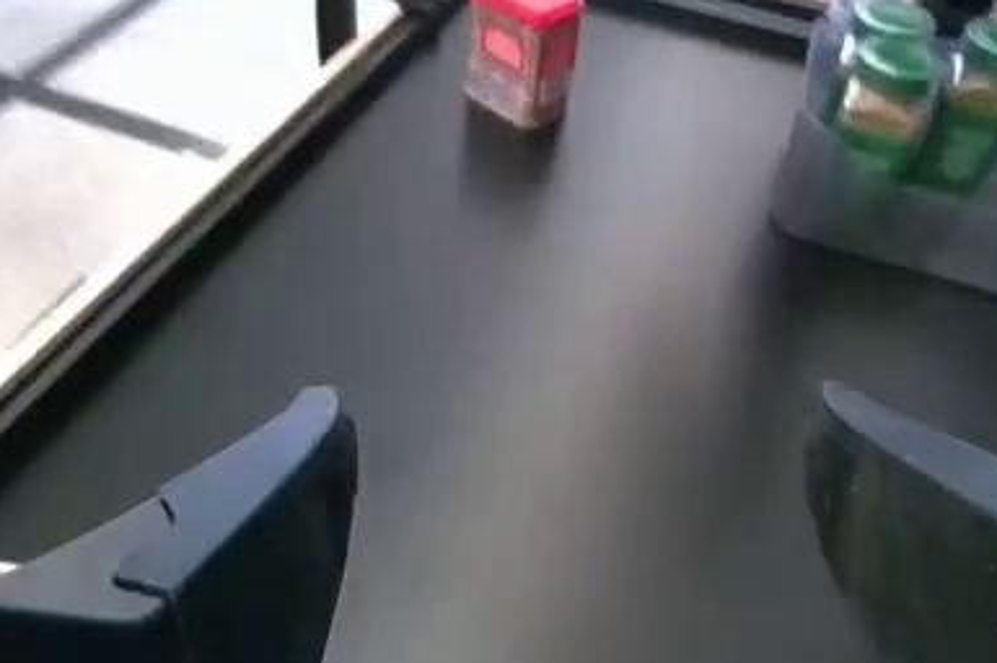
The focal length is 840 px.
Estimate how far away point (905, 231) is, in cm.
48.2
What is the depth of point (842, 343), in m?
0.456
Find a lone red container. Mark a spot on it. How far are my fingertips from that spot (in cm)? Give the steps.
Where the fingertips would meet: pixel (576, 435), depth ≈ 11.0 cm
Lone red container: pixel (524, 45), depth ≈ 53.1 cm
Forward = object depth - fingertip depth = 53.1 - 11.0 = 42.1 cm
Right of the fingertips ≈ 0.6 cm
Down from the fingertips ≈ -17.3 cm
Straight-line distance = sqrt(forward^2 + right^2 + down^2) = sqrt(42.1^2 + 0.6^2 + (-17.3)^2) = 45.5 cm
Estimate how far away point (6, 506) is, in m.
0.359
